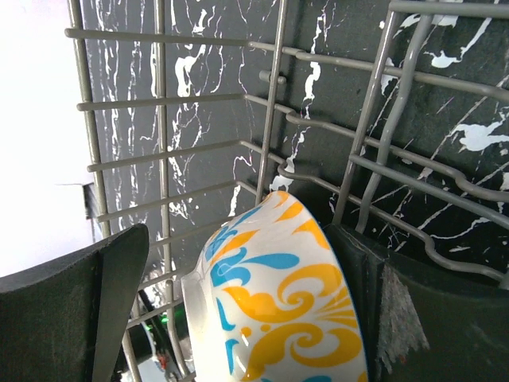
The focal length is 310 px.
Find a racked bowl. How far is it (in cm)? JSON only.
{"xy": [277, 310], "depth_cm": 10.3}
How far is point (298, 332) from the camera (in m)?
0.101
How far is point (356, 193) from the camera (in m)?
0.150
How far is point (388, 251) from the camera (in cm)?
10.5
